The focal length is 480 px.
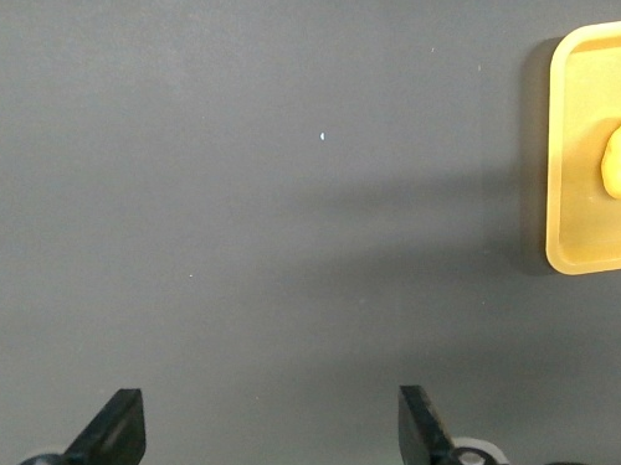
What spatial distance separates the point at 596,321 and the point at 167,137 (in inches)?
21.99

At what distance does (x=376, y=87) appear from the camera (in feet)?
1.665

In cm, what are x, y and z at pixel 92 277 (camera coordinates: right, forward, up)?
(-25.4, 55.3, -5.2)

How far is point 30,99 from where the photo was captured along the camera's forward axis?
49.5 cm

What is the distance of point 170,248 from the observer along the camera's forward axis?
0.547m

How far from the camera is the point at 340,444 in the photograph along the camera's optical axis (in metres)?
0.633

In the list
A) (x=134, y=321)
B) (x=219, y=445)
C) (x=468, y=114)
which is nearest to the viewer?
(x=468, y=114)

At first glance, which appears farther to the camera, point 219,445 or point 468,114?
point 219,445

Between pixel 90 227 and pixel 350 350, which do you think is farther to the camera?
pixel 350 350

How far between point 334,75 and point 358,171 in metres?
0.105

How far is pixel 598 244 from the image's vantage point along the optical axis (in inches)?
22.23

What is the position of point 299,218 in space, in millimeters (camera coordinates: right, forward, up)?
(-12, 544, 15)

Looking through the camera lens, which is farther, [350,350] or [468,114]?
[350,350]

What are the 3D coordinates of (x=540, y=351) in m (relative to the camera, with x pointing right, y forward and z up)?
(0.291, 0.606, -0.151)

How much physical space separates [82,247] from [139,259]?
2.57 inches

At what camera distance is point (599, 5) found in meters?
0.494

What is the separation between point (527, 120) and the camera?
52.4 centimetres

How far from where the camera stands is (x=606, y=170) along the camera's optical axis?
1.686 ft

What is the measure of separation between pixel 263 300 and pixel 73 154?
0.265m

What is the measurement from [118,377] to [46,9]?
1.380 feet

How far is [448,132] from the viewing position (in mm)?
524

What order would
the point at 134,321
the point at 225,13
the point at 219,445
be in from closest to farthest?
the point at 225,13 → the point at 134,321 → the point at 219,445

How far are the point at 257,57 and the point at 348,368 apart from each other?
380 millimetres
